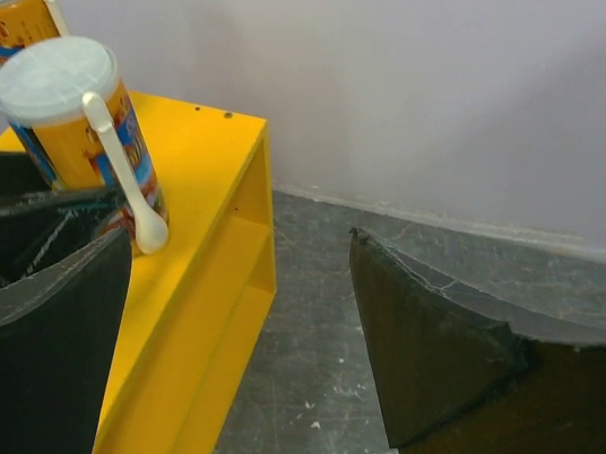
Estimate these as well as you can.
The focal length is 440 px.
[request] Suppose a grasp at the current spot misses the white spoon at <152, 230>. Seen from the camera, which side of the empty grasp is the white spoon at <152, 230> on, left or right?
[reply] Left.
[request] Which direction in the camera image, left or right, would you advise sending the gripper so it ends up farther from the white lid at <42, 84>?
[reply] Right.
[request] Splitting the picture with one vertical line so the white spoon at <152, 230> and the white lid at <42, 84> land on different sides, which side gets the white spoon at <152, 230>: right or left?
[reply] Right.
